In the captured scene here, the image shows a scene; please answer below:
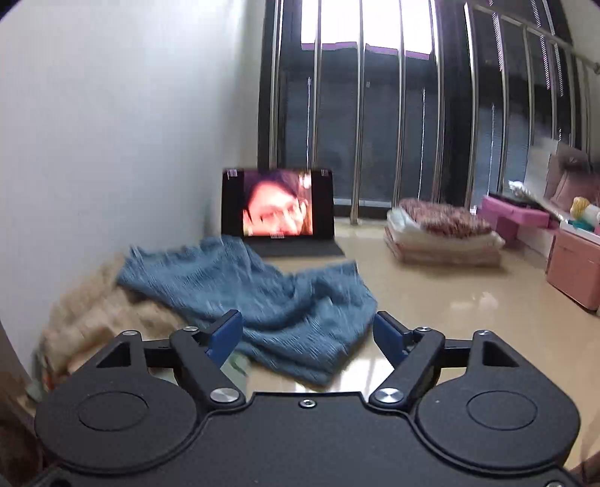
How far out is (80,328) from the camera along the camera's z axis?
0.214m

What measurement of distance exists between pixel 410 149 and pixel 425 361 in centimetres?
87.0

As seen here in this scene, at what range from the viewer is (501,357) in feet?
0.237

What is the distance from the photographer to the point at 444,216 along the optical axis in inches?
22.45

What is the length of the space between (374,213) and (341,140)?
0.840ft

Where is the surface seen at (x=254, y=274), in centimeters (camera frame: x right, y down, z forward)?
(-9.1, 4.7, 47.6)

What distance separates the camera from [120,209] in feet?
1.233

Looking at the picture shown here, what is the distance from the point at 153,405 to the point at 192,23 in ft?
2.336

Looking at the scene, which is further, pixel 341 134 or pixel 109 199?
pixel 341 134

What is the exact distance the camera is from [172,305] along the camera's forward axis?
12.64 inches

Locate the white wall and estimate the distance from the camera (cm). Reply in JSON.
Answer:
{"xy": [113, 131], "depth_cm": 32.5}

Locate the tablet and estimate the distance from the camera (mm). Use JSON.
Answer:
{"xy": [278, 204], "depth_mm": 695}

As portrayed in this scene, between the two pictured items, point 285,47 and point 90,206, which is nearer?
point 90,206

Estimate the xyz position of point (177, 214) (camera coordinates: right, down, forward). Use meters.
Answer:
(-0.283, -0.069, 0.561)

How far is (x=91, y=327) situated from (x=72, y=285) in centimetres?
10.2

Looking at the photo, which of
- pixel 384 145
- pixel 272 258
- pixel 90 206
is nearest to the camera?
pixel 90 206

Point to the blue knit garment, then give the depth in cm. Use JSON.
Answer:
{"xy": [263, 296], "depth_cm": 40.5}

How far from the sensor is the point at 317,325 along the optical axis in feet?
1.060

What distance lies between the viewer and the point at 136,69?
33.2 cm

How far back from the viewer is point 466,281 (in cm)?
49.4
